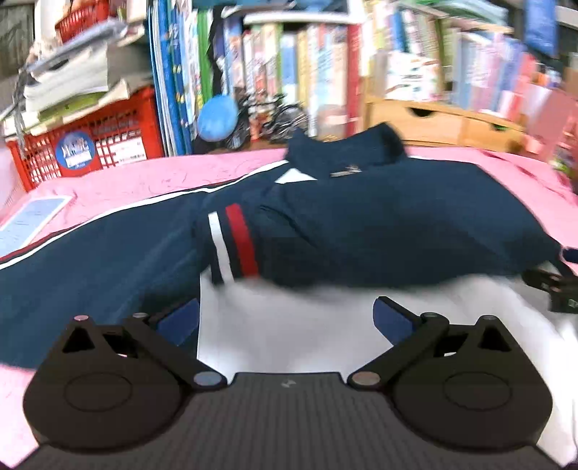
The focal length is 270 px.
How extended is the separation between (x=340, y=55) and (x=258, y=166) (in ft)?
0.83

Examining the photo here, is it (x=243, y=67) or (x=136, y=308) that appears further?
(x=243, y=67)

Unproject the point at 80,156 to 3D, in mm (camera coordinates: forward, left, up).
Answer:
(371, 381, 143)

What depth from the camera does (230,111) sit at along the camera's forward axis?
1.245 feet

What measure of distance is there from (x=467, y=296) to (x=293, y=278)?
14.3 centimetres

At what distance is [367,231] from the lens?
230mm

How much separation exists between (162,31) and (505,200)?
1.820 feet

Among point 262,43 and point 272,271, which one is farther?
point 262,43

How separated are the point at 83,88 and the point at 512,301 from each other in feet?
1.81

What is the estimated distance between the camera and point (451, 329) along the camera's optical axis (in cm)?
7.9

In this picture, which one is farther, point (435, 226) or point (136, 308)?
point (435, 226)

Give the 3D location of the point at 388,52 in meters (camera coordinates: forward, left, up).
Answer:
(0.366, -0.173, 0.315)

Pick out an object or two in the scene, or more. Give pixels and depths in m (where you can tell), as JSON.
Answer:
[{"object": "blue card", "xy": [32, 216]}, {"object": "small model bicycle", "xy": [277, 112], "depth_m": 0.440}, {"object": "red crate", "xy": [101, 144], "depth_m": 0.370}, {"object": "cuff", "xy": [233, 242], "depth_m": 0.211}, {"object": "blue ball", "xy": [217, 117], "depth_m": 0.373}, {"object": "navy jacket", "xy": [379, 223], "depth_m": 0.239}]

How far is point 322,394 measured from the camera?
5.4 centimetres

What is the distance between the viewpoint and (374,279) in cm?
19.3

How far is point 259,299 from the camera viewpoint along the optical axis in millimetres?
186

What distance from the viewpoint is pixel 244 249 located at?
8.19 inches

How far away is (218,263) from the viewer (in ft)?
0.68
